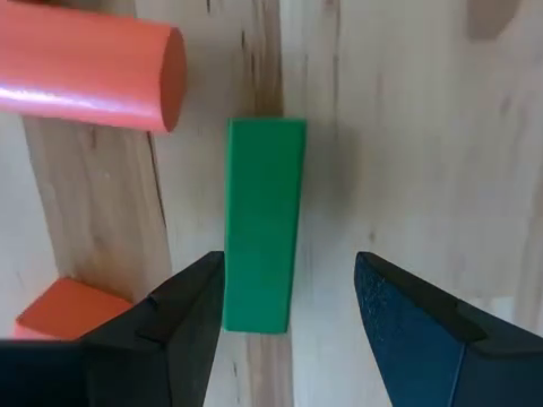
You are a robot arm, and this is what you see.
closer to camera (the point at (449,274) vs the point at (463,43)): point at (463,43)
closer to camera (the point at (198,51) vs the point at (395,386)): point at (395,386)
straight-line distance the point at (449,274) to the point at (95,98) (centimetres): 13.3
